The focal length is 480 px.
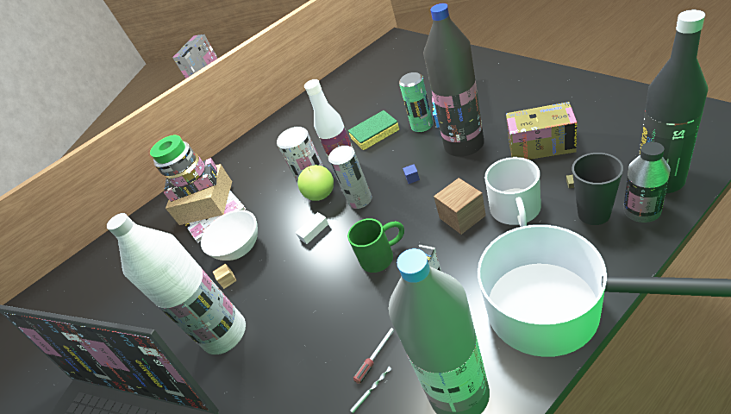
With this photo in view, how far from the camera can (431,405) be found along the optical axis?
0.670 metres

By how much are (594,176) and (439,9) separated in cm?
39.3

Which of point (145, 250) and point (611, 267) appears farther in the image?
point (611, 267)

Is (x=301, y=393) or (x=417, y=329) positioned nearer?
(x=417, y=329)

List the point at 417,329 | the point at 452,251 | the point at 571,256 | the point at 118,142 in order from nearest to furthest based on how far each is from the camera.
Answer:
the point at 417,329 → the point at 571,256 → the point at 452,251 → the point at 118,142

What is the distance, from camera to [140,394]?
0.813 m

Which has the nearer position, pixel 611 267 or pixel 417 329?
pixel 417 329

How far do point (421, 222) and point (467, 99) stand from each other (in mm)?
255

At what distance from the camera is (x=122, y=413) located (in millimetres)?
806

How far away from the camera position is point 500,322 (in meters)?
0.676

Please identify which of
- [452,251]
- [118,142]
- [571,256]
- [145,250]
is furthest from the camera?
[118,142]

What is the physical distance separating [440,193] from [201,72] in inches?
28.27

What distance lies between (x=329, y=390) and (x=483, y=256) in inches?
12.37

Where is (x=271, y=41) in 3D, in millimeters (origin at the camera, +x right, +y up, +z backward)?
(-255, 447, -1294)

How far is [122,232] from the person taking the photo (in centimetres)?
66.8

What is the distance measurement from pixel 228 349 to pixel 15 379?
0.473m

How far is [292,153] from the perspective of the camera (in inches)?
41.62

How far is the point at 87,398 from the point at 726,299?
5.808ft

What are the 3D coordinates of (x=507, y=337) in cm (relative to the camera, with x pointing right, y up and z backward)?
(20.6, -19.0, -69.6)

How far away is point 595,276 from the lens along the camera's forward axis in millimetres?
699

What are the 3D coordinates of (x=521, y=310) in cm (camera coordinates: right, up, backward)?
(24.2, -15.9, -74.0)

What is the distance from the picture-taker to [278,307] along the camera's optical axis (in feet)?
2.904

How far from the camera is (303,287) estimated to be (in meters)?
0.901
